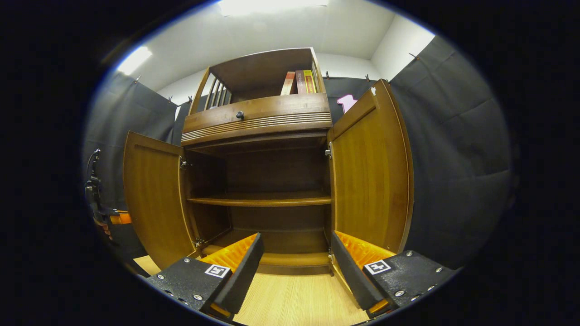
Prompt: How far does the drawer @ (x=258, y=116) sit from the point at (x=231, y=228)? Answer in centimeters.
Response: Approximately 75.6 centimeters

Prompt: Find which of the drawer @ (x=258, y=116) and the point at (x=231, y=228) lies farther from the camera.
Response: The point at (x=231, y=228)

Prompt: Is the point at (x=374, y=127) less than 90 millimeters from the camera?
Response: No

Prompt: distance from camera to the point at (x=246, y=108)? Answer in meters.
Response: Approximately 0.438 meters

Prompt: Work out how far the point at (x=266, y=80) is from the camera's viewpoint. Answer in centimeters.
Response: Approximately 76.4 centimeters

